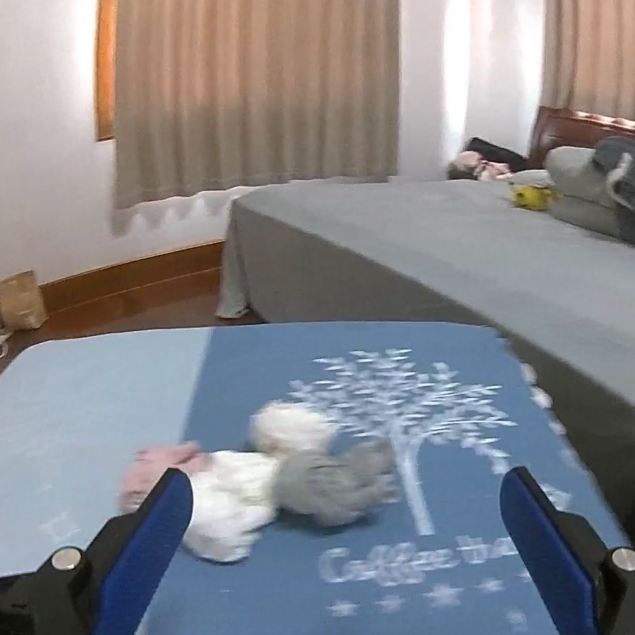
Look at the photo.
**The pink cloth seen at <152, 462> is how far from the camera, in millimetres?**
245 mm

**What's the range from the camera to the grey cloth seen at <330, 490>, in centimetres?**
23.3 cm

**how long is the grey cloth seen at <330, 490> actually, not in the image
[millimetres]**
70 mm

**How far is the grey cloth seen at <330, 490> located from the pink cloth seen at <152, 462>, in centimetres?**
11.7 cm

